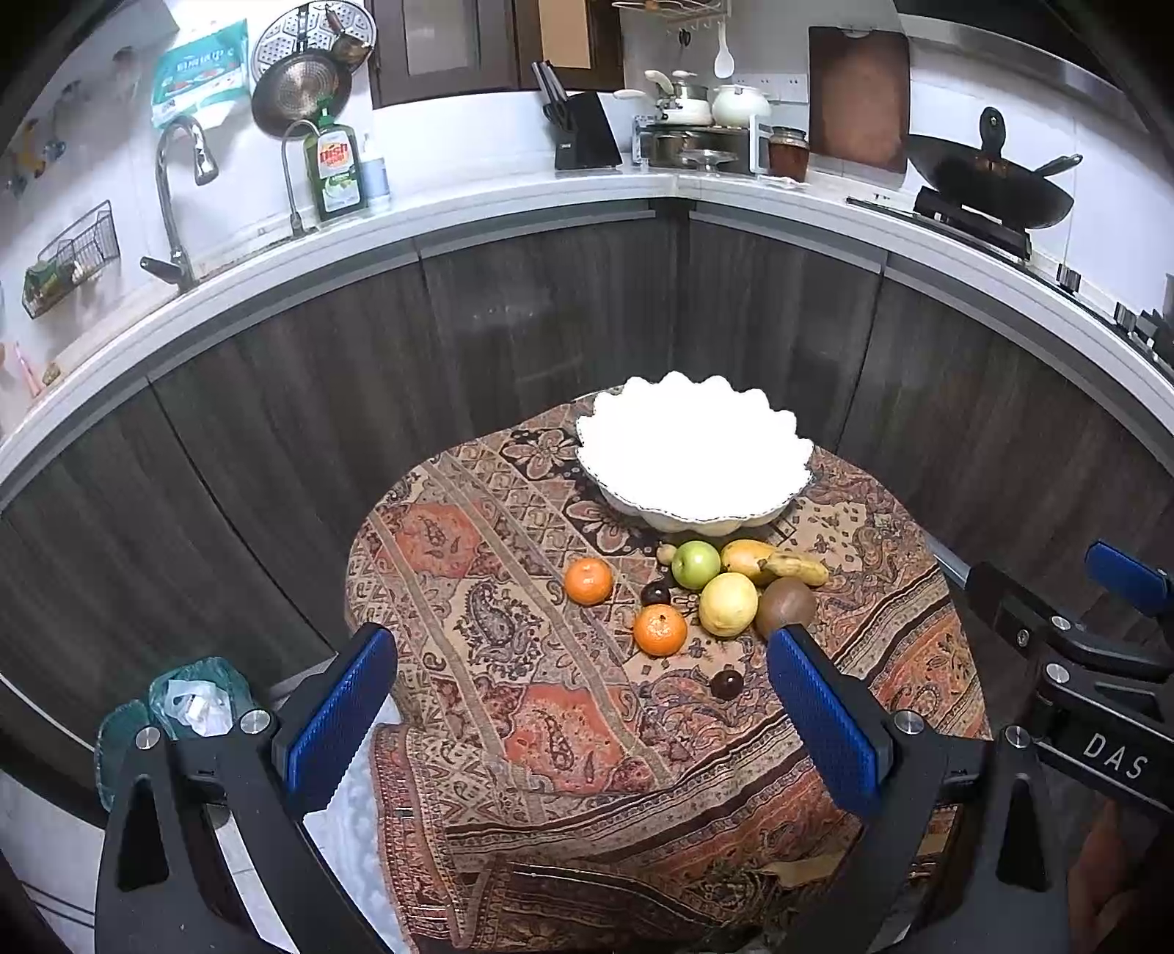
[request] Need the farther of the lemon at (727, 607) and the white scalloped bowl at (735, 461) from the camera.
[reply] the white scalloped bowl
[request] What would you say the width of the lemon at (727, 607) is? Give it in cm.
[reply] 6 cm
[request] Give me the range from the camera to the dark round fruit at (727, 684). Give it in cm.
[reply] 34 cm
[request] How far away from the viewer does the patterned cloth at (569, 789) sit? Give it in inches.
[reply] 11 in
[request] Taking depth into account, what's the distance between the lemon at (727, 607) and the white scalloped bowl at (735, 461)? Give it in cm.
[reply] 25 cm
